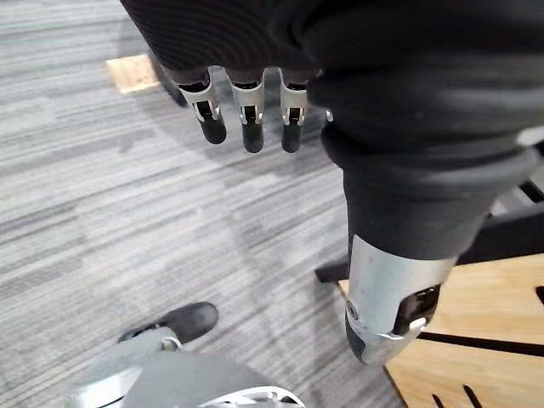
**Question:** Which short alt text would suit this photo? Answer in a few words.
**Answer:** Robot hand above an office-style floor

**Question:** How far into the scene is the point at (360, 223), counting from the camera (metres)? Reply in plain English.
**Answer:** The z-distance from the camera to the point at (360, 223) is 0.099 metres.

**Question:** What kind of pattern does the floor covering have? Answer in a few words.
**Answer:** Streaky stripes in shades of grey

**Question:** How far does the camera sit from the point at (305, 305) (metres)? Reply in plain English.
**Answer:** The estimated depth of the point at (305, 305) from the camera is 0.619 metres.

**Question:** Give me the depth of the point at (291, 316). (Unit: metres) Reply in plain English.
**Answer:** The point at (291, 316) appears at a camera distance of 0.601 metres.

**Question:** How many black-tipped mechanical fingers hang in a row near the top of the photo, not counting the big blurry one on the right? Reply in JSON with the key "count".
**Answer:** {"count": 3}

